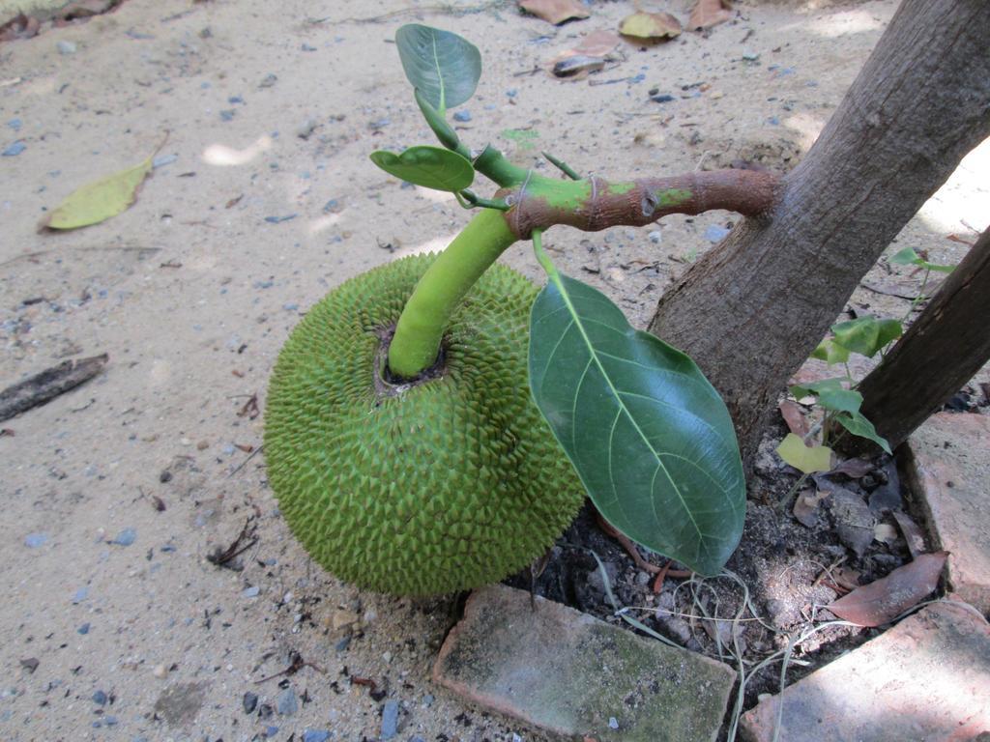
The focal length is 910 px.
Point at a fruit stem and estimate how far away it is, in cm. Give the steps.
Position in the image: (446, 292)
Edge pixels: (393, 373), (497, 211)
Apparent span = √((497 − 393)² + (373 − 211)²) = 193 px
Real span ≈ 11.7 cm
Depth = focal length × real span ÷ apparent span = 910 × 11.7 ÷ 193 = 55.2 cm
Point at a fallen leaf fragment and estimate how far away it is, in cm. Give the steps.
Position in the image: (891, 591)
Edge pixels: (839, 617), (947, 556)
Apparent span = √((947 − 839)² + (617 − 556)²) = 124 px
Real span ≈ 9.0 cm
Depth = focal length × real span ÷ apparent span = 910 × 9.0 ÷ 124 = 66.0 cm
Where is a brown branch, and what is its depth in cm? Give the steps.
Position in the image: (635, 200)
Edge pixels: (507, 212), (776, 188)
Apparent span = √((776 − 507)² + (212 − 188)²) = 270 px
Real span ≈ 14.9 cm
Depth = focal length × real span ÷ apparent span = 910 × 14.9 ÷ 270 = 50.2 cm
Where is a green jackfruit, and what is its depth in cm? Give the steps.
Position in the image: (416, 442)
Edge pixels: (338, 288), (487, 582)
Apparent span = √((487 − 338)² + (582 − 288)²) = 330 px
Real span ≈ 21.1 cm
Depth = focal length × real span ÷ apparent span = 910 × 21.1 ÷ 330 = 58.2 cm
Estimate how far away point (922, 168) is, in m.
0.523
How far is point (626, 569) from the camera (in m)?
0.705
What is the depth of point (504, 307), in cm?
61.6
